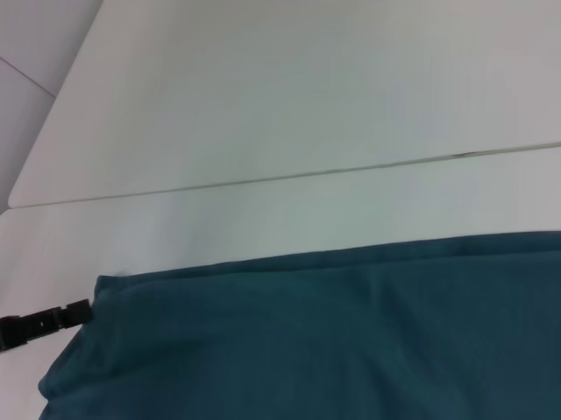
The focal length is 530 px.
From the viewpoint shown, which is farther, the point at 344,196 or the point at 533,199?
the point at 344,196

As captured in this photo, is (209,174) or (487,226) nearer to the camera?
(487,226)

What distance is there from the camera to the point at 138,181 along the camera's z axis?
2.074 ft

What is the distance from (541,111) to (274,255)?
0.746 ft

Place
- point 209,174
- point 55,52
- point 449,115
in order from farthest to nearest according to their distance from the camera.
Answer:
point 55,52 > point 209,174 > point 449,115

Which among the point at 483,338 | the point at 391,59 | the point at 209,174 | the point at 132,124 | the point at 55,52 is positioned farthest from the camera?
the point at 55,52

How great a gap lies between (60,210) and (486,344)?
0.582 metres

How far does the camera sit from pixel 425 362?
0.332m

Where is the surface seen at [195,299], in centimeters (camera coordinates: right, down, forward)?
(-8.1, 7.9, 47.9)

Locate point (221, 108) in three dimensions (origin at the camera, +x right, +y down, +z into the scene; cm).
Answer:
(-7.3, -11.7, 60.1)

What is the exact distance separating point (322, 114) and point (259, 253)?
0.145m

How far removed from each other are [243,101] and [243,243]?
7.21 inches

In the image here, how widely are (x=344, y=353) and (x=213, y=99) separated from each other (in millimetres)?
363

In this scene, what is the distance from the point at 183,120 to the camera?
0.636m

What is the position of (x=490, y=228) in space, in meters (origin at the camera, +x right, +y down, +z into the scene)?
(0.133, 0.011, 0.349)

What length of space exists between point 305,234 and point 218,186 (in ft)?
0.451

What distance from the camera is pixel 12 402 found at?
0.570 metres

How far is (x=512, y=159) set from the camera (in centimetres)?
36.3

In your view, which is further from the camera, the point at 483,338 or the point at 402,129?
the point at 402,129

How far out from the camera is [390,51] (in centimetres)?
48.4

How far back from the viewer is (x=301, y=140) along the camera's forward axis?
497mm

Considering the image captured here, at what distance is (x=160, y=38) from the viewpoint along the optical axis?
781mm

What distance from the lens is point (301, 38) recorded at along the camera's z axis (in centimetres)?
57.3
